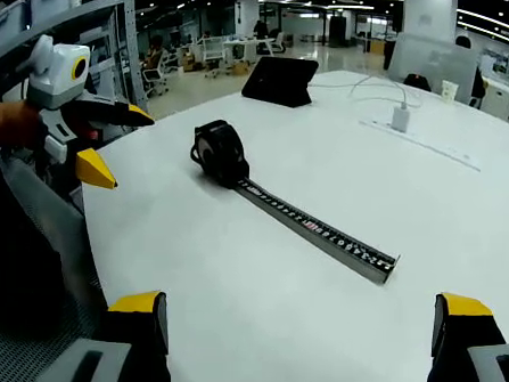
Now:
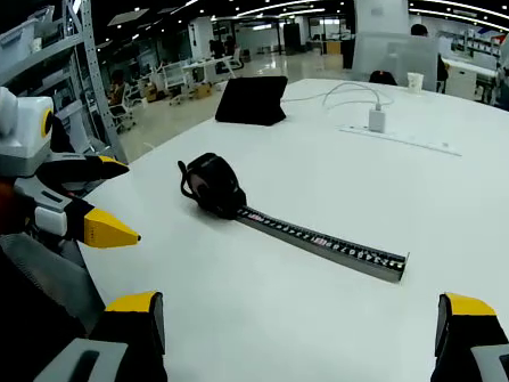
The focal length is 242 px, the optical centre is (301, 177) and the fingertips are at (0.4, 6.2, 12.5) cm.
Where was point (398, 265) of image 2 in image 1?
[386, 267]
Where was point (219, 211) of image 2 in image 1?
[219, 178]
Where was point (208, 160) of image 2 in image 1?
[218, 126]
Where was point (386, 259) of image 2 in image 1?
[375, 257]
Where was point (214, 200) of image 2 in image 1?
[216, 166]
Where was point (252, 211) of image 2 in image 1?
[252, 184]
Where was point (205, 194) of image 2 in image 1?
[209, 159]
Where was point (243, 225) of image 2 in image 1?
[240, 196]
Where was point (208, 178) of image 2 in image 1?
[214, 144]
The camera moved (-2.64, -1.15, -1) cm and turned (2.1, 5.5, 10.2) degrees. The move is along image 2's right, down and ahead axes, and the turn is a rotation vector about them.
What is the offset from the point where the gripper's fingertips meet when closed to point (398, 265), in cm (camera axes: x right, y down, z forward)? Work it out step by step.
In image 1: (386, 267)
Lens distortion: too large to triangulate
Depth ≈ 22.8 cm
Right of the camera ≈ 10.3 cm
Down from the camera ≈ 9.3 cm
From the fingertips = (right, down, depth) - fingertips = (10.3, 9.3, 22.8) - (0.4, 6.2, 12.5) = (9.9, 3.1, 10.3) cm
If I closed now, would that point be between the fingertips? no
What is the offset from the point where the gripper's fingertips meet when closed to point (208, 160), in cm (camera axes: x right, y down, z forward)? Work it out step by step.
In image 1: (218, 126)
Lens distortion: small
Corrected for the turn = (218, 126) rotated by (-2.1, -5.5, -10.2) degrees = (184, 151)
Disparity in x = 184 - 208 = -24 px
Pixels from centre = 184 - 301 = -117 px
Depth = (focal length · move right - pixels from centre · move ahead) / disparity = (242 · (-2.64) - (-117) · (-1)) / (-24) = (-638.88 - 117) / (-24) = -755.88 / (-24) = 31.5 cm
Right of the camera ≈ -12.7 cm
Down from the camera ≈ -2.4 cm
From the fingertips = (right, down, depth) - fingertips = (-12.7, -2.4, 31.5) - (0.4, 6.2, 12.5) = (-13.1, -8.6, 19.0) cm
If I closed now, would that point be between the fingertips? no
